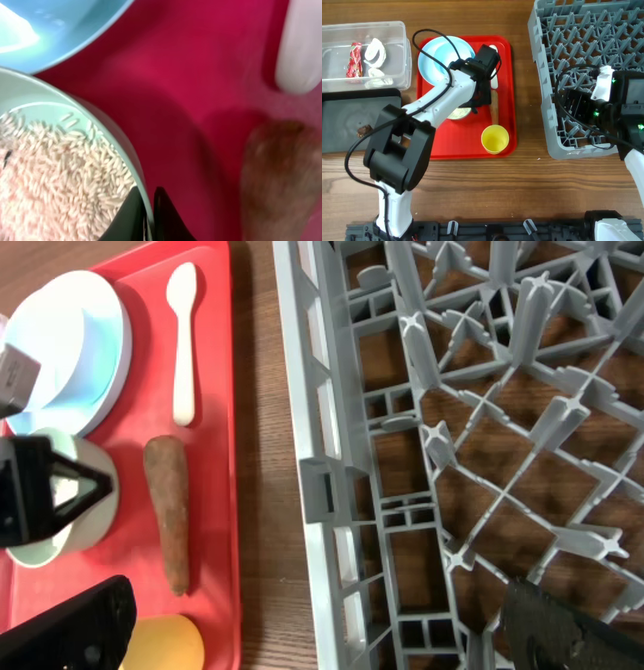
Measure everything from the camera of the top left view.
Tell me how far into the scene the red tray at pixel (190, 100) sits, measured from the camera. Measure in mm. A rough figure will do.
111mm
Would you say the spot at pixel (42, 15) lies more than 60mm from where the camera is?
yes
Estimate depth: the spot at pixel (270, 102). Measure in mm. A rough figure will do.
113mm
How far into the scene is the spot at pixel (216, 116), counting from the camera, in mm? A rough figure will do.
114mm
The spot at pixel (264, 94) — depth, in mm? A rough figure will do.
112mm
